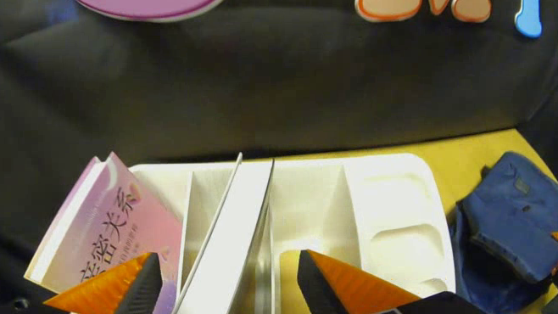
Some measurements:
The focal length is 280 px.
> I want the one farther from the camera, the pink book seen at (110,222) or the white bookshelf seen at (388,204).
The white bookshelf.
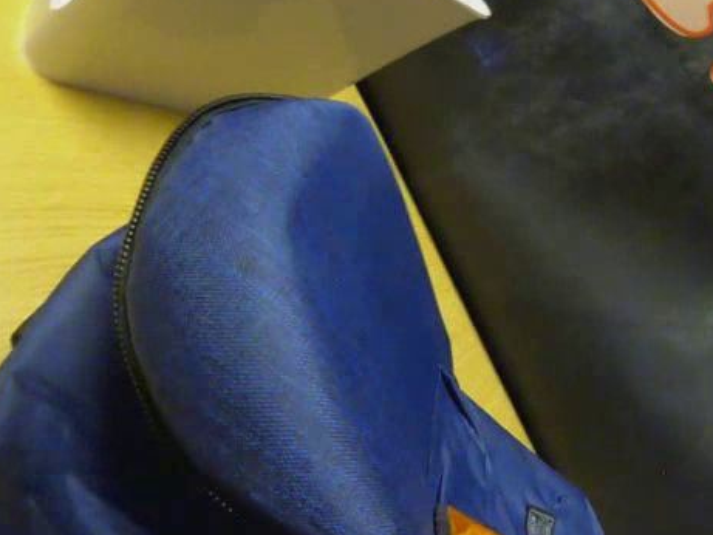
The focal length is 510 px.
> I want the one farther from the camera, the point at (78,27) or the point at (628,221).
The point at (628,221).
